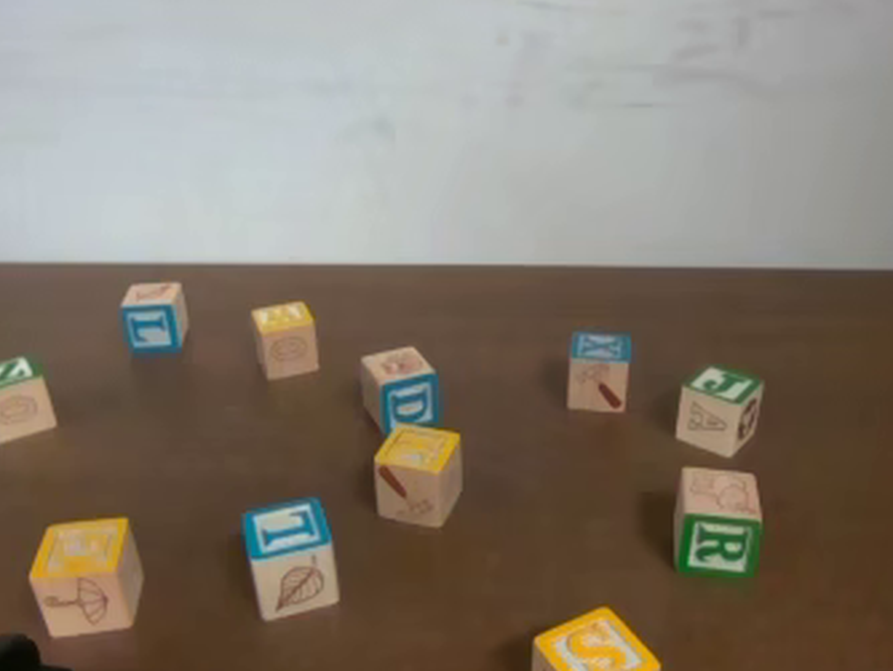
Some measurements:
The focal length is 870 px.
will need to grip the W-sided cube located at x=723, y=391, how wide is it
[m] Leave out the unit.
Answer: 0.034
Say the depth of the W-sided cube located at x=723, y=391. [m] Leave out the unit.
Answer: 0.409
